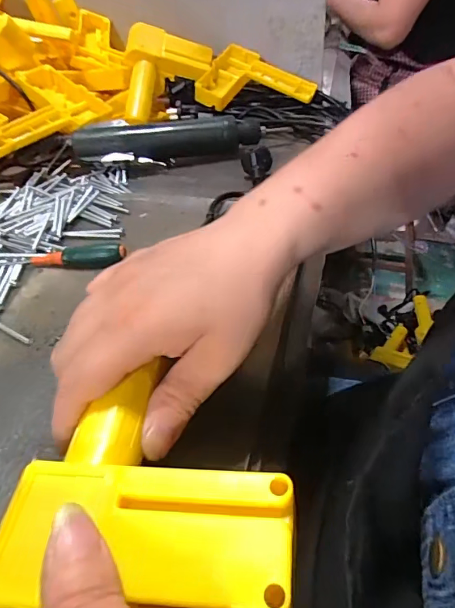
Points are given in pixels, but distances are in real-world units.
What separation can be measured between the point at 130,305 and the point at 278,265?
0.235 ft

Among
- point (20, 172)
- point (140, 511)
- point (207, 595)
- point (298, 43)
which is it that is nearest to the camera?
point (207, 595)

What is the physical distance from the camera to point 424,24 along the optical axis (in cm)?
100.4

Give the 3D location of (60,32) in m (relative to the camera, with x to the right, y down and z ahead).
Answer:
(-0.222, -0.364, 0.572)

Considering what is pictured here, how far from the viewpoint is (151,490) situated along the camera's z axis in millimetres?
166

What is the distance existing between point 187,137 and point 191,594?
45.1cm

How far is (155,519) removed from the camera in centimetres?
16.0

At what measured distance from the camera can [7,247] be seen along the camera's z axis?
0.393 metres

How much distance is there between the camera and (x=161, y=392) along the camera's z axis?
0.681 ft

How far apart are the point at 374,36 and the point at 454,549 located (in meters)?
1.221

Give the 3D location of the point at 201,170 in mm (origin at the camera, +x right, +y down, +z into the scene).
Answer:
(-29, -154, 487)

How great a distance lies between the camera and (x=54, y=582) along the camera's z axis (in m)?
0.135

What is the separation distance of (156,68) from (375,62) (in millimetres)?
803

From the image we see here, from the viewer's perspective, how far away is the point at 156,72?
0.583 metres

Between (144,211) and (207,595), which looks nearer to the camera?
(207,595)

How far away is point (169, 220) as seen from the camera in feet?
1.328

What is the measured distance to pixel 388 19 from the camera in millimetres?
989

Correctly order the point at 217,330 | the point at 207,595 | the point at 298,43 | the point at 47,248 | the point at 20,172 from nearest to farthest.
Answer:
1. the point at 207,595
2. the point at 217,330
3. the point at 47,248
4. the point at 20,172
5. the point at 298,43

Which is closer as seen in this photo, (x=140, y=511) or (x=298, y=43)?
(x=140, y=511)

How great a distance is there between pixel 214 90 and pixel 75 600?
0.612m

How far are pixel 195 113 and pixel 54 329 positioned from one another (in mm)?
386

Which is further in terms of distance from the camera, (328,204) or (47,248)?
(47,248)

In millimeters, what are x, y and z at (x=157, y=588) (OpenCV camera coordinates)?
(-22, 90, 144)
